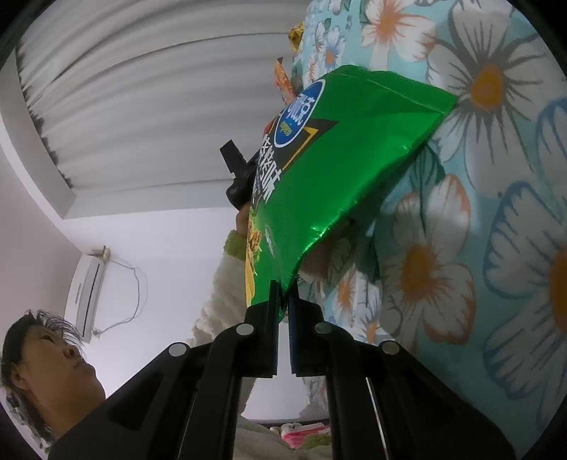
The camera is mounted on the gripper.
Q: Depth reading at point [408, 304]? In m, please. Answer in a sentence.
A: The distance from the camera to point [408, 304] is 0.081 meters.
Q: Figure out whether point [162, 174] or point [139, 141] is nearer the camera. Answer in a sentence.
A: Of point [162, 174] and point [139, 141], the one nearer the lens is point [139, 141].
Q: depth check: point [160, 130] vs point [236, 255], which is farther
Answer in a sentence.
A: Seen from the camera, of point [160, 130] and point [236, 255] the further one is point [160, 130].
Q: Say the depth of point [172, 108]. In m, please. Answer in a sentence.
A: Seen from the camera, point [172, 108] lies at a depth of 0.965 meters.
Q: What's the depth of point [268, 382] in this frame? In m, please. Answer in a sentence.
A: The camera is separated from point [268, 382] by 1.274 meters.
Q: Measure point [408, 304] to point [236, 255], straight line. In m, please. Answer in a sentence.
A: The segment joining point [408, 304] and point [236, 255] has a length of 0.367 meters.
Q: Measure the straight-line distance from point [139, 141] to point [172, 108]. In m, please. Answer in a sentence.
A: Measured in 3D, the distance from point [139, 141] to point [172, 108] is 0.339 meters.
